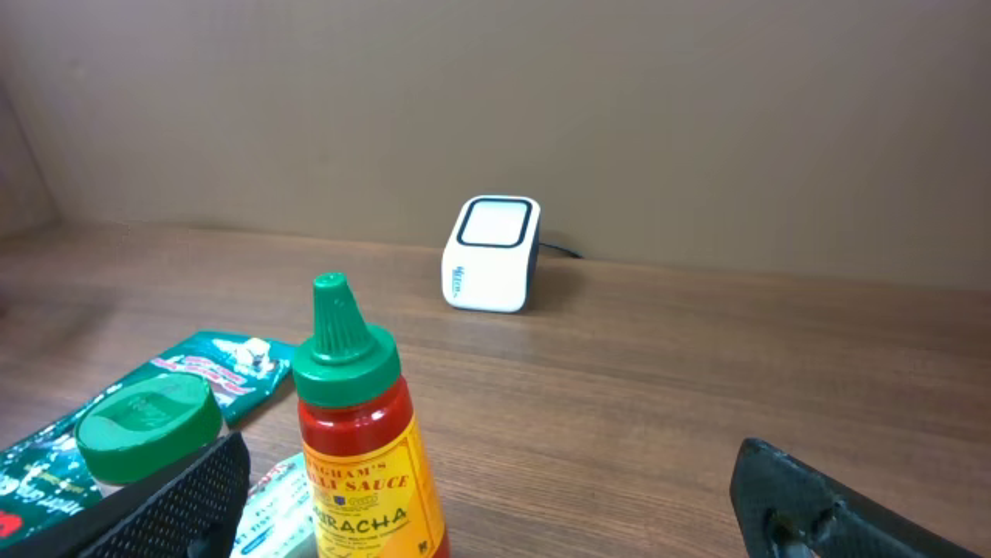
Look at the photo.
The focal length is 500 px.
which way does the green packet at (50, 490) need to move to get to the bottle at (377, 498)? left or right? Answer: Right.
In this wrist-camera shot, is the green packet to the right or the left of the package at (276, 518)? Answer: Left.
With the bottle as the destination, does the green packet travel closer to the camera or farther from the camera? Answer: Closer.
